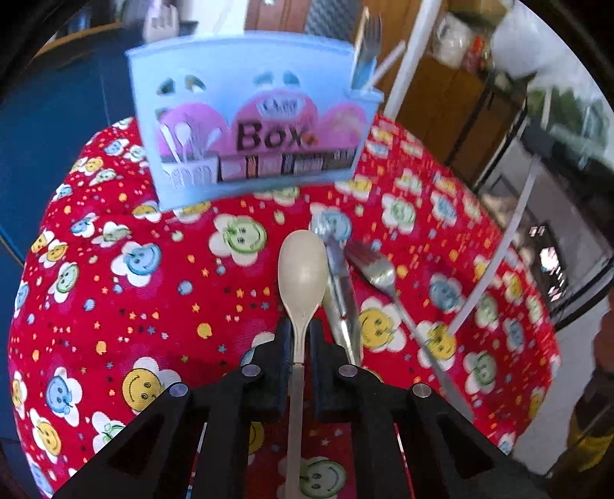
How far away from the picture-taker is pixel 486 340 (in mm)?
149

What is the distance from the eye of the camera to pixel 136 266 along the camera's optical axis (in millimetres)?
128

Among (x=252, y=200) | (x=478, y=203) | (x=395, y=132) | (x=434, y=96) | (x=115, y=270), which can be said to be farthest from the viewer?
(x=434, y=96)

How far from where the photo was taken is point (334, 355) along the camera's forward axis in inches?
3.63

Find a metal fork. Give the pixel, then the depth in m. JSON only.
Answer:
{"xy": [378, 276], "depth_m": 0.158}

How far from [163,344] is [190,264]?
0.179 feet

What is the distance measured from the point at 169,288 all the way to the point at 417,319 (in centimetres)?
17.0

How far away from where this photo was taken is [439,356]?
0.139 metres

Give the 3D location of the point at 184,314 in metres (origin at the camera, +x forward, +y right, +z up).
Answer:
(0.129, -0.071, -0.031)

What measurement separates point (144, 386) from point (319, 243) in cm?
13.6

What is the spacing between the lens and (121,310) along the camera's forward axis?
0.384 ft

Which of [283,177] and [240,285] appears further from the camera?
[283,177]

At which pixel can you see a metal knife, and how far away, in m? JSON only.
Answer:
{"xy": [340, 284], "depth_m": 0.153}

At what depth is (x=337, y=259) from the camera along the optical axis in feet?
0.539

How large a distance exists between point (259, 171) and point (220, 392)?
0.512 feet

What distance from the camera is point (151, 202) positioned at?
0.600 feet

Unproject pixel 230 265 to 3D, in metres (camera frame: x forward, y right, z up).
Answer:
(0.150, -0.047, -0.001)

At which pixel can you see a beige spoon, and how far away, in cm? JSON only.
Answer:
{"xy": [302, 269], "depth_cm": 13.3}

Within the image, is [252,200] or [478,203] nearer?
[252,200]

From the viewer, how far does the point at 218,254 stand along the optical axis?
0.491 feet
